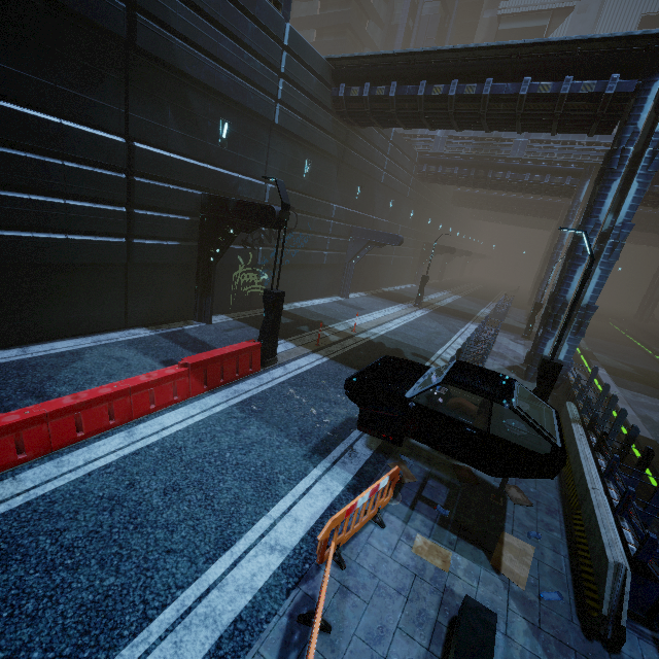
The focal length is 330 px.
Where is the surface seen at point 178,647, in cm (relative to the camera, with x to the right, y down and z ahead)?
(-167, 351, 364)

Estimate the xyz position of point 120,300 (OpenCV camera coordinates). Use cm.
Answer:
(-698, -98, 1103)

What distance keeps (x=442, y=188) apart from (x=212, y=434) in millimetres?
38353

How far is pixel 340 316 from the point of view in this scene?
1848 cm

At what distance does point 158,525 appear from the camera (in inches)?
194

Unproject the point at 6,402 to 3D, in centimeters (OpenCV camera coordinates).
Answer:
(-672, 151, 686)

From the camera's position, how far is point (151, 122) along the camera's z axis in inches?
400

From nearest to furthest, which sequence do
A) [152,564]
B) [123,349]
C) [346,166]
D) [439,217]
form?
1. [152,564]
2. [123,349]
3. [346,166]
4. [439,217]

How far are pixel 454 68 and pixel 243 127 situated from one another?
8822 mm

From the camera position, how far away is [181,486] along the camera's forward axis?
5.67 metres

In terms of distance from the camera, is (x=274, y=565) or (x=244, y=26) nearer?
(x=274, y=565)

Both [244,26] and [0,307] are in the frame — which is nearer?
[0,307]

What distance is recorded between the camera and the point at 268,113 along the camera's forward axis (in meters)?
13.5

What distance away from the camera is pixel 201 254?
12586 mm

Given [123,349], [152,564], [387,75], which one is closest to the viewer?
[152,564]

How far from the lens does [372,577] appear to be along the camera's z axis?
479cm

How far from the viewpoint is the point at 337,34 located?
130 ft

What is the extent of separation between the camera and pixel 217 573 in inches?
175

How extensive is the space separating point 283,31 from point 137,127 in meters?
7.54

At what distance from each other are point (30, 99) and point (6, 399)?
6.97 m

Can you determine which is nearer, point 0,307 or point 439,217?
point 0,307

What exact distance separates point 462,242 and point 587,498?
58387 mm

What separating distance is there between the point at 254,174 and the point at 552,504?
1492 cm
